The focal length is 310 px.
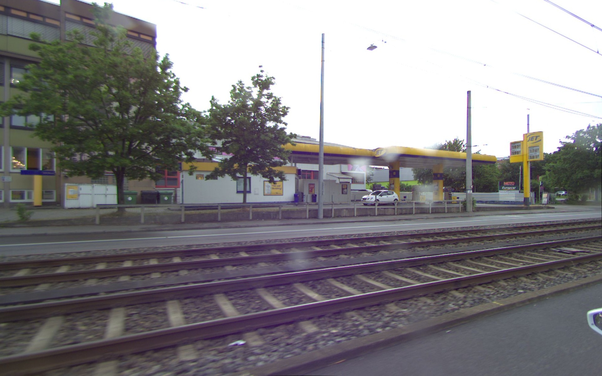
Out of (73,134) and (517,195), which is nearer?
(73,134)

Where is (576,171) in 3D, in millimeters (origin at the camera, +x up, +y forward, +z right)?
(2895, 48490, 42830)

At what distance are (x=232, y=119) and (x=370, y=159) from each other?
64.6 ft

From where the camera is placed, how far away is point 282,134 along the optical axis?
18.2 meters

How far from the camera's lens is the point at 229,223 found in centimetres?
1610

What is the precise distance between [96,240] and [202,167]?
1429 cm

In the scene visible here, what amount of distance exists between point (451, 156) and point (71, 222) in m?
31.6

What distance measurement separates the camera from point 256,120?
18820 millimetres

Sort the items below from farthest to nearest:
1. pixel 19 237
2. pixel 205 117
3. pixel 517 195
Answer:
pixel 517 195, pixel 205 117, pixel 19 237

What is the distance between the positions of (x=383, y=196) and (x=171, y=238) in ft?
73.7

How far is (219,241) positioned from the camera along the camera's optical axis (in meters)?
9.07

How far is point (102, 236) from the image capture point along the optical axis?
36.8 ft

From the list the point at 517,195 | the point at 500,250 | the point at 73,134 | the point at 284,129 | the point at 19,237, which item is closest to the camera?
the point at 500,250

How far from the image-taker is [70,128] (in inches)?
555

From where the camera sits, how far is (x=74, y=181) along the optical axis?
23892 millimetres

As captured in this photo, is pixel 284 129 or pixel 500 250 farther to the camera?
pixel 284 129

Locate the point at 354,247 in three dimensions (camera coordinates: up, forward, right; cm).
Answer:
(-146, 818, 135)

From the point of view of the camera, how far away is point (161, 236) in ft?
36.5

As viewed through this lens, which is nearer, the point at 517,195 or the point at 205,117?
the point at 205,117

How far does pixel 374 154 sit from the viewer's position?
2947cm

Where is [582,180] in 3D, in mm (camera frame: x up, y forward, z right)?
(1554, 50449, 45580)

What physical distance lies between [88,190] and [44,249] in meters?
19.2

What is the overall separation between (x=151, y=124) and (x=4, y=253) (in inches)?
380
